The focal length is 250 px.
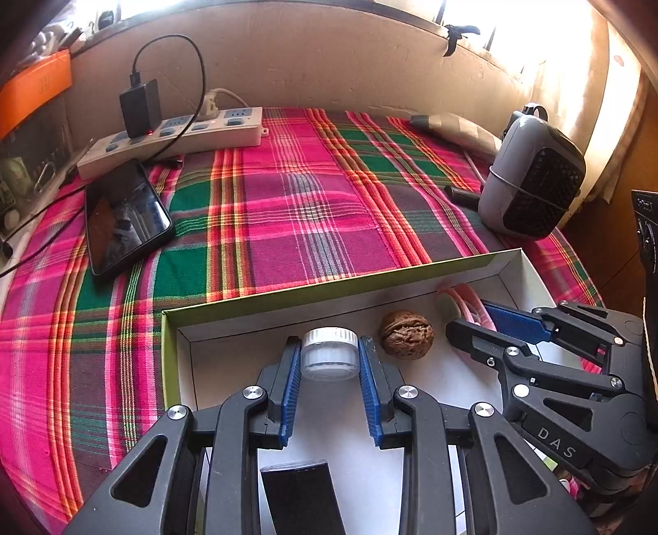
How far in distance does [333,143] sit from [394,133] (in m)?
0.123

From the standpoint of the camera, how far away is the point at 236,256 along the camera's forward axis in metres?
0.157

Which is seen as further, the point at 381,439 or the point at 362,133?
the point at 362,133

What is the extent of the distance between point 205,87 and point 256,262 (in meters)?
0.212

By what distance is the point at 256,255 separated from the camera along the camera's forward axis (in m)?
0.160

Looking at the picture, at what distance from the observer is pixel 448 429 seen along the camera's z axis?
0.063 metres

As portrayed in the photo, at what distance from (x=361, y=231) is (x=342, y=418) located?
0.431 feet

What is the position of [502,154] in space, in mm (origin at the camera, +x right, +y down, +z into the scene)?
(159, -115, 171)

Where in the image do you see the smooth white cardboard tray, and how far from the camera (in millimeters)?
[510, 264], 171 millimeters

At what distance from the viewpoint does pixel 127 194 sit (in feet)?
0.545

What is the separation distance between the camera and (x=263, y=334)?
13.0 cm

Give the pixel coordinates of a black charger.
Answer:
(140, 109)

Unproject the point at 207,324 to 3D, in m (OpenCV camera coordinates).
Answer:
(-0.058, 0.021, 0.110)

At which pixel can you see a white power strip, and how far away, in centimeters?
(170, 133), 20.7 centimeters

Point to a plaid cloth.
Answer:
(313, 198)

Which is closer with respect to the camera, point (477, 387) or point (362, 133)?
point (477, 387)

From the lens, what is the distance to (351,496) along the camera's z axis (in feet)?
0.292

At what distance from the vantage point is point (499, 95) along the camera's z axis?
36.5cm

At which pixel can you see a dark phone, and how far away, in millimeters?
[123, 214], 153 millimeters

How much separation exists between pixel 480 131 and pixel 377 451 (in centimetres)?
44.5

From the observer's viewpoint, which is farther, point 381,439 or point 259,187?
point 259,187

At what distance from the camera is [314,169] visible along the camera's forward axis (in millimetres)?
230
